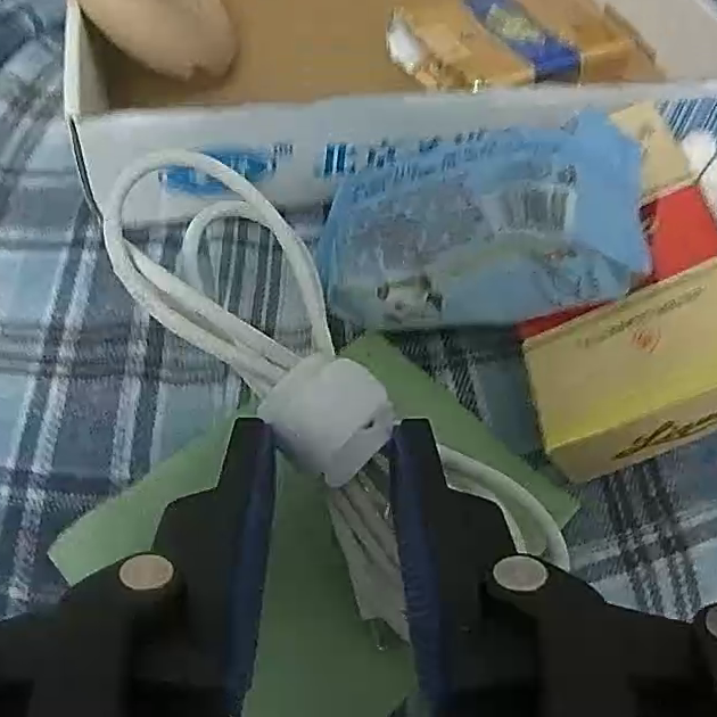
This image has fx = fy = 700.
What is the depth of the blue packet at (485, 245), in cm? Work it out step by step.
True size ≈ 4.4 cm
Endpoints: (467, 136), (499, 326)
Size in the image = sqrt((499 - 467)^2 + (326 - 136)^2) = 193 px
Depth = focal length * true size / size in the image = 700 * 4.4 / 193 = 16.0 cm
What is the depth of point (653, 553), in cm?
14.1
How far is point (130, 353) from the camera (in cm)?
17.1
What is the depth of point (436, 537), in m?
0.084
